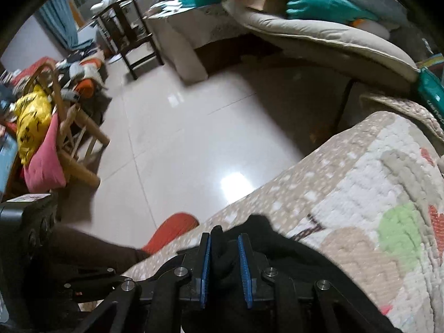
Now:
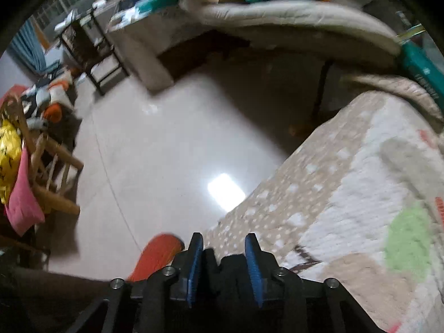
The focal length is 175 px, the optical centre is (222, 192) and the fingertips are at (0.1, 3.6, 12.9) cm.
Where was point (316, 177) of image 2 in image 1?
[328, 168]
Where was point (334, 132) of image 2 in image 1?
[347, 139]
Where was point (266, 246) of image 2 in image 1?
[285, 212]
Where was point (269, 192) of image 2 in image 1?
[290, 176]
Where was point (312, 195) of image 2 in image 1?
[324, 180]
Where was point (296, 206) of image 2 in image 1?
[311, 186]
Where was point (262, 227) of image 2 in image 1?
[284, 199]
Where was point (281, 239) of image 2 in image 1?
[298, 207]
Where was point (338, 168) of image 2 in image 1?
[346, 164]
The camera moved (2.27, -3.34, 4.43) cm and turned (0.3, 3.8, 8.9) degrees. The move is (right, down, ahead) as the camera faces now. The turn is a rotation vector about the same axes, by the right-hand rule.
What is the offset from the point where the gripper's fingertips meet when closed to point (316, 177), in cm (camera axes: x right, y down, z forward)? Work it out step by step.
In image 1: (328, 168)
Lens distortion: too large to triangulate
Depth ≈ 15.4 cm
Right of the camera ≈ 9.3 cm
Down from the camera ≈ -1.5 cm
From the fingertips = (right, down, depth) - fingertips = (9.3, -1.5, 15.4) - (0.1, 3.6, 12.9) = (9.2, -5.1, 2.5) cm
Between the fingers? no
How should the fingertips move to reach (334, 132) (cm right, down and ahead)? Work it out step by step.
In image 1: (347, 139)
Lens distortion: too large to triangulate
Depth ≈ 17.6 cm
Right of the camera ≈ 14.1 cm
Down from the camera ≈ -7.6 cm
From the fingertips = (right, down, depth) - fingertips = (14.1, -7.6, 17.6) - (0.1, 3.6, 12.9) = (14.0, -11.2, 4.7) cm
Between the fingers? no
